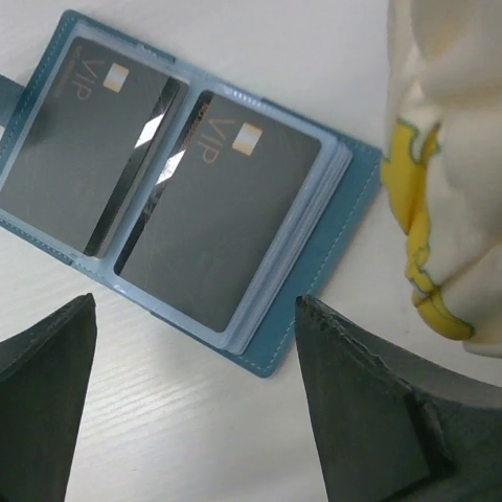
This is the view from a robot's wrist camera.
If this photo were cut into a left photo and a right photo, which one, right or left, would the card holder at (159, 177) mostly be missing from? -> Right
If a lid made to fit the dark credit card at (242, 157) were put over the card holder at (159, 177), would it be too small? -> Yes
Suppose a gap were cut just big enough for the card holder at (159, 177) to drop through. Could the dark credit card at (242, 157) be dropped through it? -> Yes
